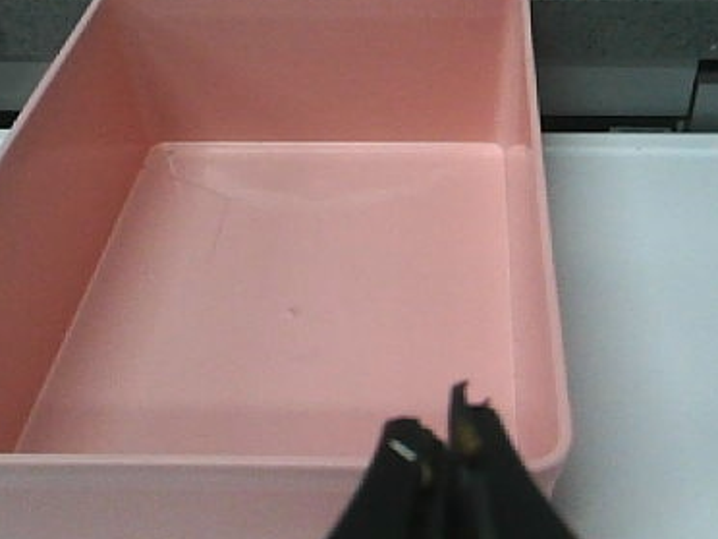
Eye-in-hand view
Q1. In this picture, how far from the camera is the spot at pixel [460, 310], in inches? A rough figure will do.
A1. Close to 19 in.

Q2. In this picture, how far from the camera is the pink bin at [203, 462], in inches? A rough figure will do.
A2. Close to 12 in.

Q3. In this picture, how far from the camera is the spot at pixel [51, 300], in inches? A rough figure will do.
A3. Close to 18 in.

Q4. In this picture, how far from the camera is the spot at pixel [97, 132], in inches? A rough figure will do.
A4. Close to 20 in.

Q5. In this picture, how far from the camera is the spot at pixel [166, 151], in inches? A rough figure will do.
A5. Close to 23 in.

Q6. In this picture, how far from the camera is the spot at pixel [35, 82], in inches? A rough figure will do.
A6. Close to 24 in.

